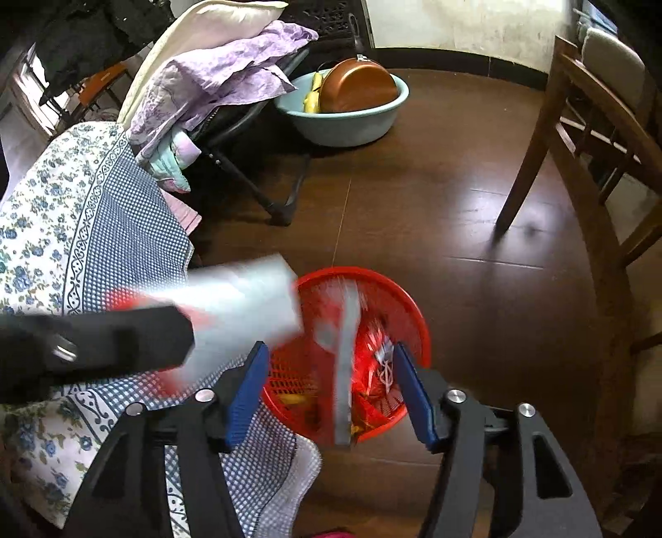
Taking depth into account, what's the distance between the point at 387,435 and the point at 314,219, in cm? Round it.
48 cm.

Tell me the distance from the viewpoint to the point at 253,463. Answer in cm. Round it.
20 cm.

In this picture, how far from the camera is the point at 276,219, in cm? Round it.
58 cm.

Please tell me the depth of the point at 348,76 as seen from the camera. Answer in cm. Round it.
48 cm.

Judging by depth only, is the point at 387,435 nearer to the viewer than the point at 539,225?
Yes.

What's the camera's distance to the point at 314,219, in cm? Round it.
59 cm.

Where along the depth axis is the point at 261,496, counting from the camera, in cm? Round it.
18 cm.

